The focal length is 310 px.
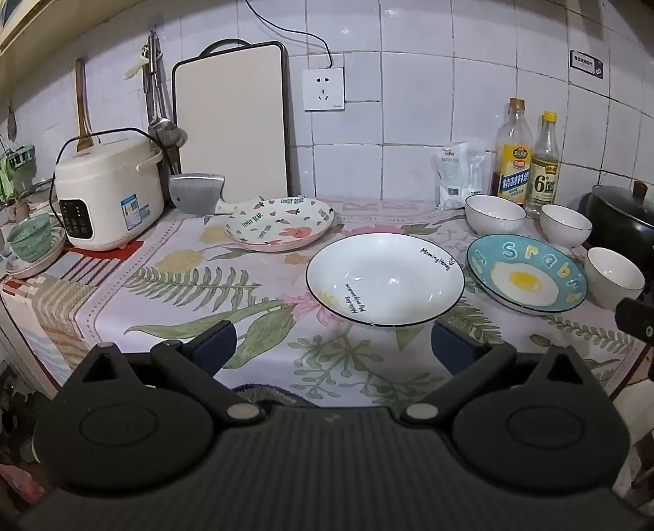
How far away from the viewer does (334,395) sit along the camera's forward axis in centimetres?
29.8

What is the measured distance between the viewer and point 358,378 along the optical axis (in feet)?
0.984

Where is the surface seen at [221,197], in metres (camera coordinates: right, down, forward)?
(-0.247, -0.124, 0.663)

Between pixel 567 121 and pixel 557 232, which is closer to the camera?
pixel 557 232

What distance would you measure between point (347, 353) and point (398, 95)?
1.695 ft

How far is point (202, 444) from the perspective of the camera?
46 mm

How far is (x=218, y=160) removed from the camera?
0.635 metres

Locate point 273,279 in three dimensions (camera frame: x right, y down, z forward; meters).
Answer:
(-0.082, 0.041, 0.439)

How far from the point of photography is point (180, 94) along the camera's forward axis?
1.897 ft

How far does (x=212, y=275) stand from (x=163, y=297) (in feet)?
0.286

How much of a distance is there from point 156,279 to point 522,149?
0.742m

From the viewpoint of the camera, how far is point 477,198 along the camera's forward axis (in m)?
0.541

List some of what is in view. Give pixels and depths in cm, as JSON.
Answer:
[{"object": "cream rice cooker", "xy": [108, 191], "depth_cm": 47.5}, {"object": "worktop", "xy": [135, 302], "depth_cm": 39.5}]

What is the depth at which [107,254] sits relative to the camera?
0.524 metres

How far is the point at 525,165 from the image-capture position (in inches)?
21.11

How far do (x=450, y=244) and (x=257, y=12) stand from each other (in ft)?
2.032

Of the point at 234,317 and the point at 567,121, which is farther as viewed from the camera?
the point at 567,121
